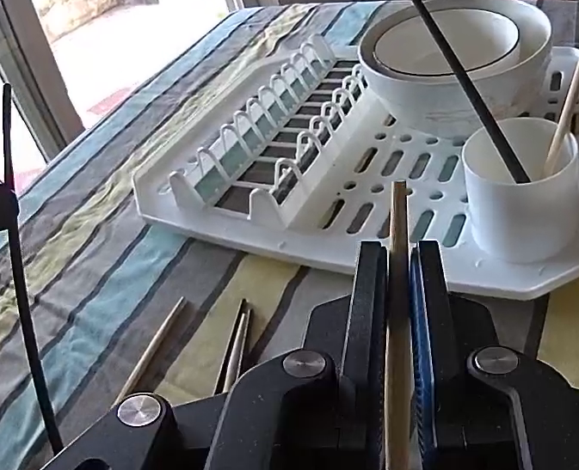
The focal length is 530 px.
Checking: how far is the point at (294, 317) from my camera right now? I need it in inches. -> About 13.1 inches.
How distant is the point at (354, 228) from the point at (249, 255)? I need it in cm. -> About 7.7 centimetres.
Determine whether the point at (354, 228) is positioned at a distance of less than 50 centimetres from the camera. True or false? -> True.
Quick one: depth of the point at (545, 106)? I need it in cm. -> About 39.0 centimetres.
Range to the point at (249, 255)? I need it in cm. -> About 38.0 centimetres.
